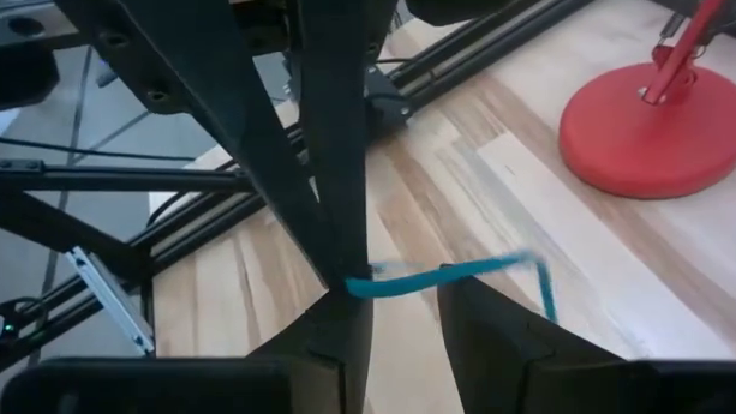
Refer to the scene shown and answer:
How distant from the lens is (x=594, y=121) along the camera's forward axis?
0.374 metres

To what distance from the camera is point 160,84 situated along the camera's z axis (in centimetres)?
10.4

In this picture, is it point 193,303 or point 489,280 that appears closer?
point 489,280

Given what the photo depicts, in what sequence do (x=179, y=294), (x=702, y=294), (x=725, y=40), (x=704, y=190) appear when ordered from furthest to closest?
(x=179, y=294)
(x=725, y=40)
(x=704, y=190)
(x=702, y=294)

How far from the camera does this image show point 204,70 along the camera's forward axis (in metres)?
0.078

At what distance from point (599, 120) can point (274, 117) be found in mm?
382

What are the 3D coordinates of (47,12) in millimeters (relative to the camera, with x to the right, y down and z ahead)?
(-71, -43, 87)

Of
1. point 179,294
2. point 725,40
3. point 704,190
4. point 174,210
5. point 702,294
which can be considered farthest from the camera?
point 174,210

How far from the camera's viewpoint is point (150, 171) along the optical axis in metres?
0.440

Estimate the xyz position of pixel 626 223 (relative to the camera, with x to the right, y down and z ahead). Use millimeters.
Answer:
(228, 15, 341)

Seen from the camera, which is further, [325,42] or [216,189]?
[216,189]

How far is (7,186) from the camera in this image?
1.237ft

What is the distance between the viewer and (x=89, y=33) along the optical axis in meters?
0.082

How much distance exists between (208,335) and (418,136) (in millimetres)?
348

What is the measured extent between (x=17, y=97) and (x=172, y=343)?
1.411 ft

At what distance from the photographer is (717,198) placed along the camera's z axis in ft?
1.061

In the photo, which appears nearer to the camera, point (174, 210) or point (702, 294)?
point (702, 294)

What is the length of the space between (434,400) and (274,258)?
0.247m

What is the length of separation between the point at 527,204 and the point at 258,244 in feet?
1.058

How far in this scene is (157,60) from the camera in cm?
9.5

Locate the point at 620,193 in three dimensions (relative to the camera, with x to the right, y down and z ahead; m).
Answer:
(0.229, -0.012, 0.350)

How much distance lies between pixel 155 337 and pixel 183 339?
46 mm

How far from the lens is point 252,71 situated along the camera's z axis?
81mm
